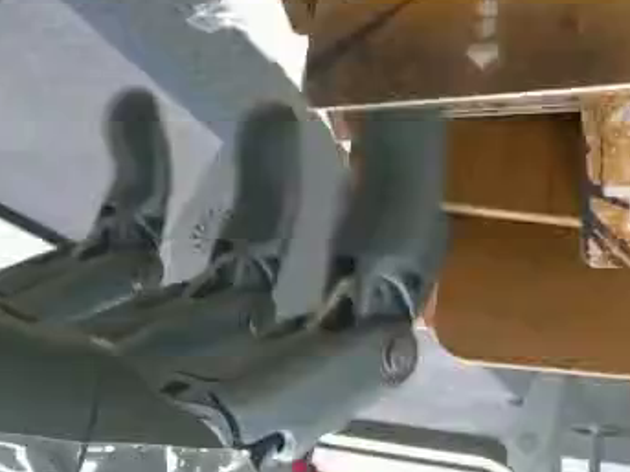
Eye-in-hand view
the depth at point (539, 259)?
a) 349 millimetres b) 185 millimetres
b
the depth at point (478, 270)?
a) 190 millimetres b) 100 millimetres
a
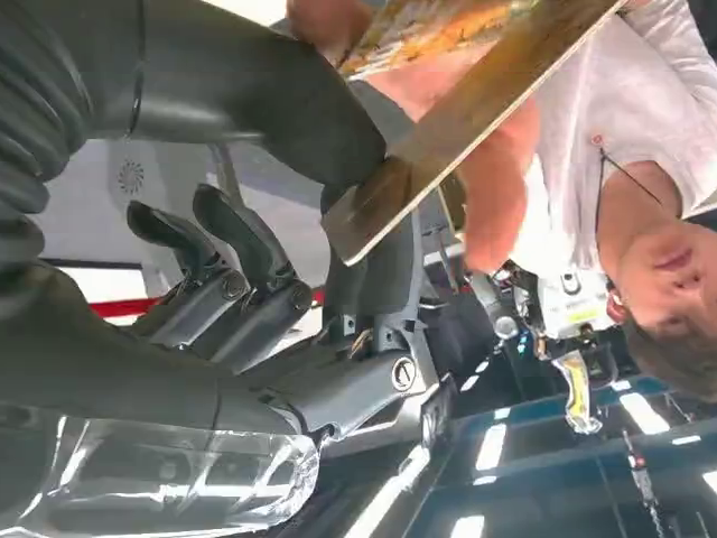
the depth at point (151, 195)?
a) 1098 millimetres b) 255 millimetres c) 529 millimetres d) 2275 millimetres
a
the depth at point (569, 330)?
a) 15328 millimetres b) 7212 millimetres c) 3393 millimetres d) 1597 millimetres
d
